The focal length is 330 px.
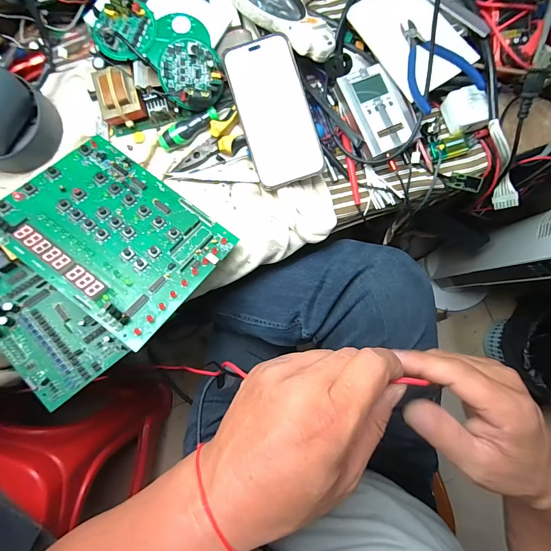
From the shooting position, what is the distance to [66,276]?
0.33 m

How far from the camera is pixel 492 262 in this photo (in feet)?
2.29

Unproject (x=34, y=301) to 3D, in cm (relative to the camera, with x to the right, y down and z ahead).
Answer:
(-26.5, 2.9, 37.4)

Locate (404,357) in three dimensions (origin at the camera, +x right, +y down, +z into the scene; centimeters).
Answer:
(8.8, 5.6, 22.3)

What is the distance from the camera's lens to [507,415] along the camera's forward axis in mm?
202

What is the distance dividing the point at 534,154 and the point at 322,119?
0.917 feet

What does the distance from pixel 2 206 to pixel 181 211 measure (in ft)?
0.57

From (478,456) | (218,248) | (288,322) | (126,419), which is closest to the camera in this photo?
(478,456)

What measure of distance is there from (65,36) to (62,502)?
75.2 centimetres

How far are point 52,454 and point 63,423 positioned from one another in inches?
2.61

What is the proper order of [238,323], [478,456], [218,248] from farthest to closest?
[238,323] > [218,248] > [478,456]

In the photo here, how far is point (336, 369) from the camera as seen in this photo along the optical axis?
185mm

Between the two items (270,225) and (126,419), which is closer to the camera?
(270,225)

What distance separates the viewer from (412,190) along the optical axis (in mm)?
419

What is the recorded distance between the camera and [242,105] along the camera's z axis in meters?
0.37

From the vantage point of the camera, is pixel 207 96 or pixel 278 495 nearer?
pixel 278 495

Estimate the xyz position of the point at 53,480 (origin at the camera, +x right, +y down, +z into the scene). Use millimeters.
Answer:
(-389, 360, 599)

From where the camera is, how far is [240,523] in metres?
0.17

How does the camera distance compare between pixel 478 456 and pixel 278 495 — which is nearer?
pixel 278 495

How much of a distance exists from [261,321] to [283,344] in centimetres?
5.5

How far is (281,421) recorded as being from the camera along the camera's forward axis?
0.17 meters

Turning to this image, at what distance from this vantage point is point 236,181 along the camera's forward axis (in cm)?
40.2
